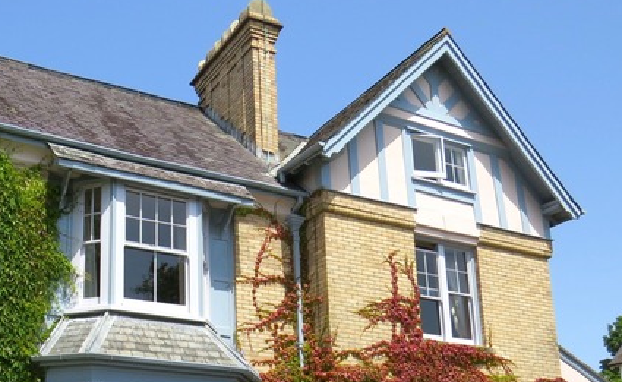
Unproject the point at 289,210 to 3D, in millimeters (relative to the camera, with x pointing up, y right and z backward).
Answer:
(-334, -385, -16698)

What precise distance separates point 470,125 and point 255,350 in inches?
261

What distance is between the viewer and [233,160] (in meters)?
17.2

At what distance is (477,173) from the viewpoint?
61.4ft

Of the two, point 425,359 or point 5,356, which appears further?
point 425,359

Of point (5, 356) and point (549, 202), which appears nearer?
point (5, 356)

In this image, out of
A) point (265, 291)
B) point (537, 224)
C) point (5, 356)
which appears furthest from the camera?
point (537, 224)

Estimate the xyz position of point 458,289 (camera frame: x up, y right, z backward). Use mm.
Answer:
(-1824, 2747, -17730)

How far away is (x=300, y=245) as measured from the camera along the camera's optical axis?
16586 millimetres

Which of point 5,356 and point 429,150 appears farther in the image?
point 429,150

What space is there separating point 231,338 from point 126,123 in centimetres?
452

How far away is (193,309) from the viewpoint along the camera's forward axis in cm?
1472

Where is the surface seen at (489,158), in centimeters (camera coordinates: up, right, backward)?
(64, 354, -1903)

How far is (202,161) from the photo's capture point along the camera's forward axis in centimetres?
1626

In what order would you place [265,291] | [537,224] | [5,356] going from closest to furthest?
[5,356] < [265,291] < [537,224]

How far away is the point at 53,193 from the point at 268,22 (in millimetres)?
6265

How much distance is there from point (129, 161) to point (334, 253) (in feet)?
12.4

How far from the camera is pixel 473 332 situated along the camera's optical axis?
57.3ft

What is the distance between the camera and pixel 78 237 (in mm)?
14439

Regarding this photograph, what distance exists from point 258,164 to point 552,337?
653cm

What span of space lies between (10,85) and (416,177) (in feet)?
24.4

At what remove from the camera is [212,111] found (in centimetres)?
2019

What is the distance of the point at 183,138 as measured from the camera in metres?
17.5
